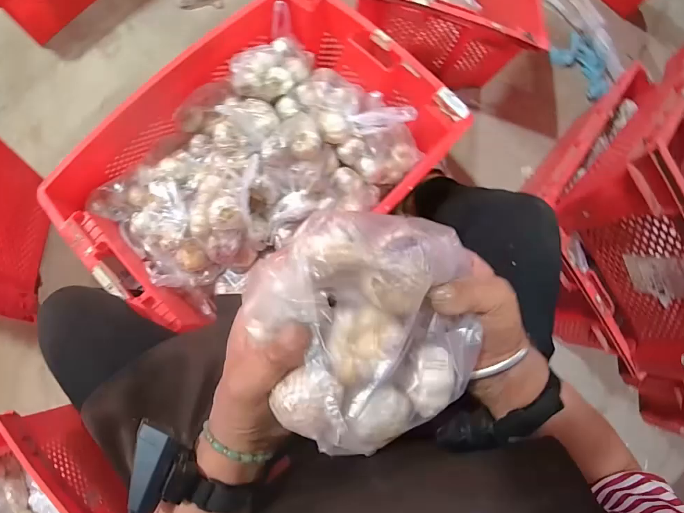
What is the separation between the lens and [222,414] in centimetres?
25.8

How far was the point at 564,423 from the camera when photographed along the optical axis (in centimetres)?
29.4

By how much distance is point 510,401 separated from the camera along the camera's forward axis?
0.997 feet

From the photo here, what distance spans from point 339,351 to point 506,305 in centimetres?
11.7

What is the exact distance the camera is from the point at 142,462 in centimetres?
24.3

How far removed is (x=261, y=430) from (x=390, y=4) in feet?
2.654

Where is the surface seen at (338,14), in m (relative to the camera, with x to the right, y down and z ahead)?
(0.011, -0.432, 0.678)

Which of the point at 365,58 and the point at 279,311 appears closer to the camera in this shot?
the point at 279,311

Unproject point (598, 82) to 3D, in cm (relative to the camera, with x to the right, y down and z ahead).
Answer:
(81.4, -52.5, 105.9)

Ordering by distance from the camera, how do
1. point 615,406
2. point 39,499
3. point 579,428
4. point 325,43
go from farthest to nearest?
1. point 615,406
2. point 325,43
3. point 39,499
4. point 579,428

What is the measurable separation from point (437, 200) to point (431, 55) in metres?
0.360

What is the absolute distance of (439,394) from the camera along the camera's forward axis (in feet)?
0.887

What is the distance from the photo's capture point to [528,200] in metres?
0.547

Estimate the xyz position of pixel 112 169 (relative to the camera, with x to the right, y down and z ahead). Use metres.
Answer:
(-0.403, -0.161, 0.671)

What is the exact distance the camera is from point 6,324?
73.2cm

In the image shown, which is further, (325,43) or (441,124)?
(325,43)

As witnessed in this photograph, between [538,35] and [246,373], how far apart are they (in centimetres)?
94.1

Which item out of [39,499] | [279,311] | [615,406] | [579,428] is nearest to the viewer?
[279,311]

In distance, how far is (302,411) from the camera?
23.8 centimetres

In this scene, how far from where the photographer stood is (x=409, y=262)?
243 mm

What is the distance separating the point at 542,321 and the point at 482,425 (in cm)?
23.6

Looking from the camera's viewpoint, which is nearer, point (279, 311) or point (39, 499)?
point (279, 311)

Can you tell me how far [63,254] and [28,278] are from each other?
0.468 feet
